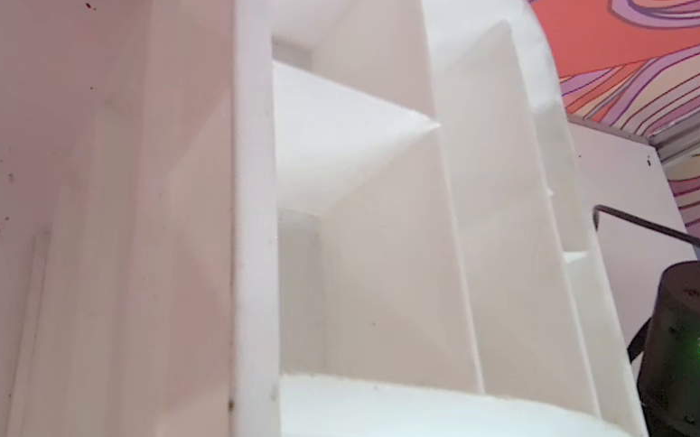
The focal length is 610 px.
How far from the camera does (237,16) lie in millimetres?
128

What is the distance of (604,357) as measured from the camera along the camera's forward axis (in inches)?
9.05

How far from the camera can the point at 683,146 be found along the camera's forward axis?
89.6 centimetres

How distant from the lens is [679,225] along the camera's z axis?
31.96 inches

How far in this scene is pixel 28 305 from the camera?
0.31m

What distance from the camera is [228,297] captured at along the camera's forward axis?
4.16 inches

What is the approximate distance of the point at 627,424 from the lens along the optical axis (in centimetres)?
22.2

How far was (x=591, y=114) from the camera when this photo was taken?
2.694 feet
